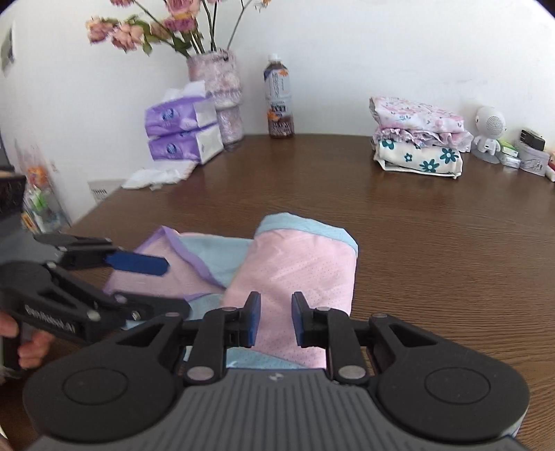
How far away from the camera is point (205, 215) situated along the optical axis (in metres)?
0.35

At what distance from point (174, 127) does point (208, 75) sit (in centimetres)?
15.6

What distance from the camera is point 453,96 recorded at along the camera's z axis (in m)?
0.46

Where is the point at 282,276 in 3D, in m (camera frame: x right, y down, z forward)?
(0.004, 0.031, 0.191)

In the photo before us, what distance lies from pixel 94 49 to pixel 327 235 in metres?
1.11

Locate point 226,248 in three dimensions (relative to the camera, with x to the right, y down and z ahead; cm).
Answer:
(-5.5, 1.5, 27.9)

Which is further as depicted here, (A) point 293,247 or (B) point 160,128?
(B) point 160,128

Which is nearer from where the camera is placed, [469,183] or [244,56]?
[469,183]

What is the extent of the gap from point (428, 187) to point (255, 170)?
30.1cm

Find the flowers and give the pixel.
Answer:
(138,31)

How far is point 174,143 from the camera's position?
490 mm

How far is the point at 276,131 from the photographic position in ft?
1.96

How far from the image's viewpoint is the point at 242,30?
1.649 ft

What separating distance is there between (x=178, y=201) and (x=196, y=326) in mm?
354

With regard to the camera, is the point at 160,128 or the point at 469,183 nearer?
the point at 469,183

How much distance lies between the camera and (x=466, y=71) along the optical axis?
0.41 metres

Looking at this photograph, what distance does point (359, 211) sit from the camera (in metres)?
0.32

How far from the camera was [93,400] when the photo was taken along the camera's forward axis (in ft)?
0.12
